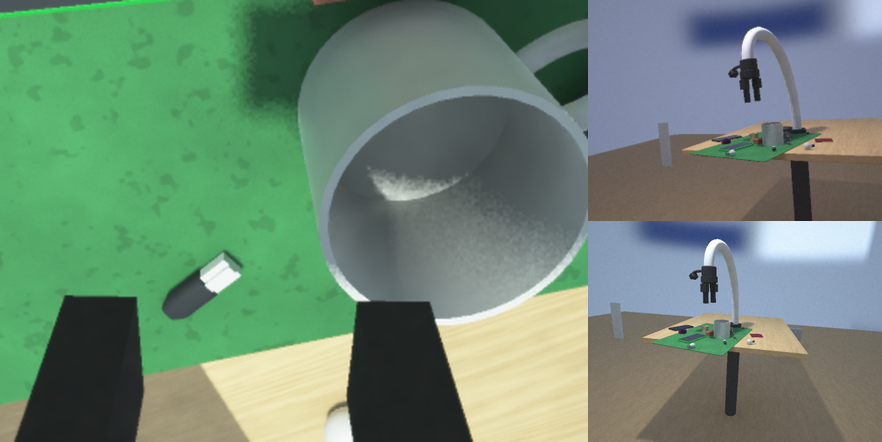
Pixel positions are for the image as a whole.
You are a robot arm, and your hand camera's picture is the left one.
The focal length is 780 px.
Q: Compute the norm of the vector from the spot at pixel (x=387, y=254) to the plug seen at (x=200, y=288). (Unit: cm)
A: around 9.3 cm
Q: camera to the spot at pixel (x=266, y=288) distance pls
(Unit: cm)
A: around 37.0 cm
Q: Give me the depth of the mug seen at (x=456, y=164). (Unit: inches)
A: around 13.3 in
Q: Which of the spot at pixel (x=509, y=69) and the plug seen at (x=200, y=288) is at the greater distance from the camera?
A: the plug seen at (x=200, y=288)
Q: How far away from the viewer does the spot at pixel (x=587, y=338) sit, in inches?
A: around 15.9 in
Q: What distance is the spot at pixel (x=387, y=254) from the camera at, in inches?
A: around 12.0 in
